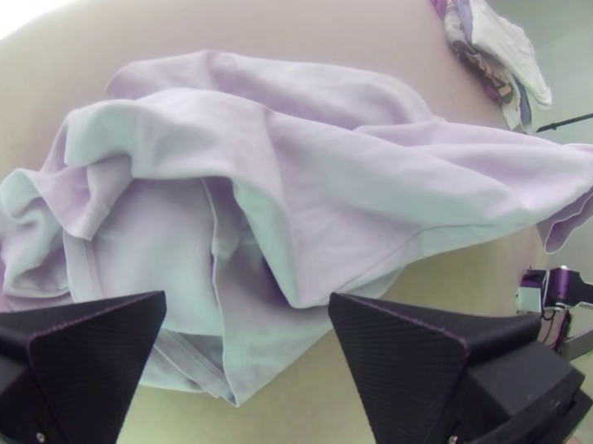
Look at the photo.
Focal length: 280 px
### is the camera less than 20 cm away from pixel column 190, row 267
Yes

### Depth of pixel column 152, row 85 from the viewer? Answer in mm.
145 mm

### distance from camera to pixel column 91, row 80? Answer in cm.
16.6 cm

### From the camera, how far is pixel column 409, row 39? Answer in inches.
13.1 in

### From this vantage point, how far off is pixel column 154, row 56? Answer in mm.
190 mm

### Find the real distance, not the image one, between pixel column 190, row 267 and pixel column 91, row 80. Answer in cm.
18.9 cm

